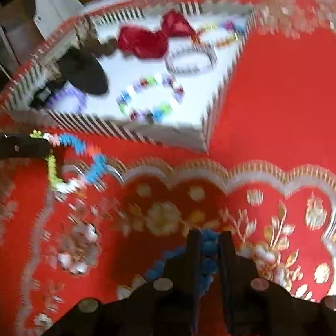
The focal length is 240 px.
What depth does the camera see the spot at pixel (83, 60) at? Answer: 28.8 centimeters
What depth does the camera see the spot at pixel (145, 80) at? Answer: 26.6 centimeters
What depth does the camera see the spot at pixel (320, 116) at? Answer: 18.5 centimeters
